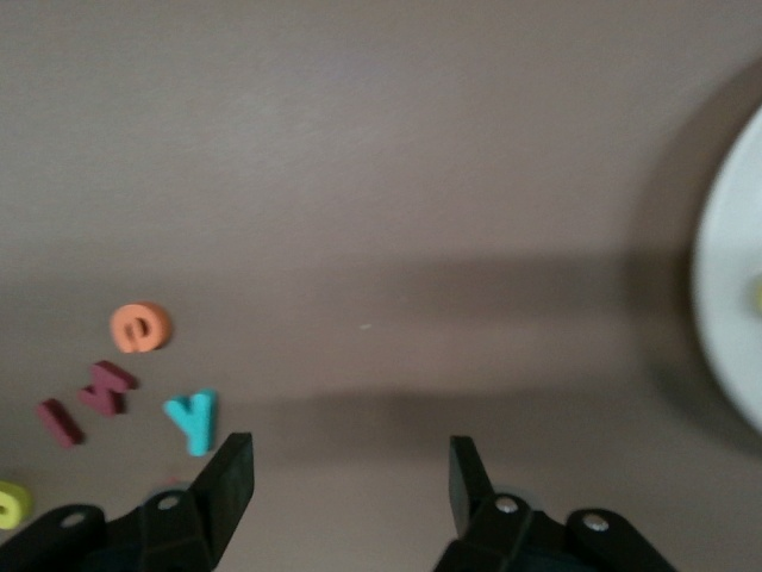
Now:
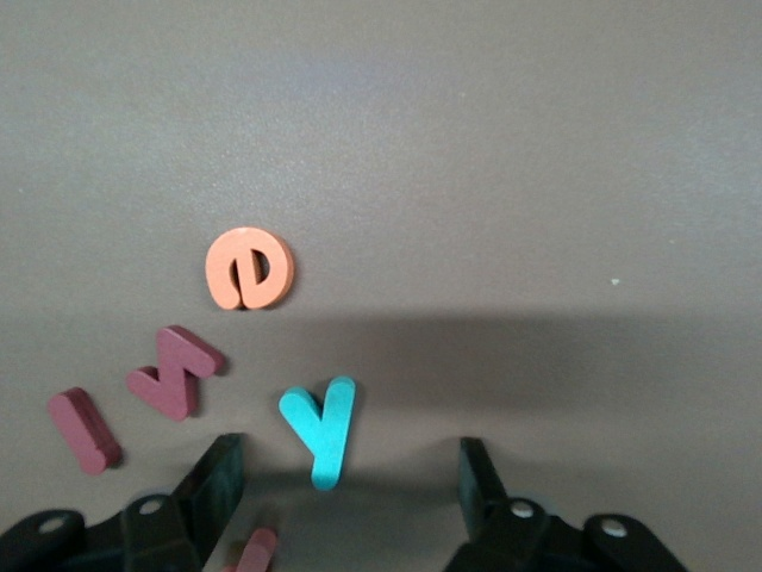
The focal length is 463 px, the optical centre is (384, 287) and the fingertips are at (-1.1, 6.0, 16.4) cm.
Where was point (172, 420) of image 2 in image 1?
[106, 416]
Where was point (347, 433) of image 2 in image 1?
[209, 422]
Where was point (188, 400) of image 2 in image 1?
[113, 405]
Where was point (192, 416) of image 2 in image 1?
[116, 413]
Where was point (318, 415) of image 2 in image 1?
[187, 412]
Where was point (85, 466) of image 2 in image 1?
[60, 444]
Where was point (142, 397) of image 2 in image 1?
[87, 404]
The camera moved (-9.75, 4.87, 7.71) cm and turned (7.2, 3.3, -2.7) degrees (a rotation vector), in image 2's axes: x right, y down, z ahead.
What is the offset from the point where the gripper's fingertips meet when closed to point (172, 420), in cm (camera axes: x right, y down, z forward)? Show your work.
In image 1: (106, 416)
Lens distortion: small
With the camera's turn undone = (106, 416) rotated by (-7.2, -3.3, 2.7) degrees = (47, 473)
Disparity in x = 47 - 172 = -125 px
Pixels from centre = 47 - 384 = -337 px
Depth = (focal length * move right - pixels from centre * move ahead) / disparity = (463 * (-9.75) - (-337) * 7.71) / (-125) = (-4514.25 - (-2598.27)) / (-125) = -1915.98 / (-125) = 15.3 cm
Right of the camera = (x - centre x) * depth / focal length = (172 - 384) * 15.3 / 463 = -7.0 cm
Down from the camera = (y - centre y) * depth / focal length = (420 - 287) * 15.3 / 463 = 4.4 cm
Offset = (right, down, depth) - fingertips = (-7.0, 4.4, 15.3) - (-1.1, 6.0, 16.4) = (-5.9, -1.6, -1.1) cm
Would the fingertips close on that exact spot? no
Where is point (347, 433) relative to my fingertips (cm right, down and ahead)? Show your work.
In image 1: (209, 422)
Lens distortion: small
With the camera's turn undone = (209, 422) rotated by (-7.2, -3.3, 2.7) degrees = (161, 482)
Disparity in x = 161 - 347 = -186 px
Pixels from centre = 161 - 384 = -223 px
Depth = (focal length * move right - pixels from centre * move ahead) / disparity = (463 * (-9.75) - (-223) * 7.71) / (-186) = (-4514.25 - (-1719.33)) / (-186) = -2794.92 / (-186) = 15.0 cm
Right of the camera = (x - centre x) * depth / focal length = (347 - 384) * 15.0 / 463 = -1.2 cm
Down from the camera = (y - centre y) * depth / focal length = (433 - 287) * 15.0 / 463 = 4.7 cm
Offset = (right, down, depth) - fingertips = (-1.2, 4.7, 15.0) - (-1.1, 6.0, 16.4) = (-0.1, -1.3, -1.4) cm
Would the fingertips close on that exact spot? maybe
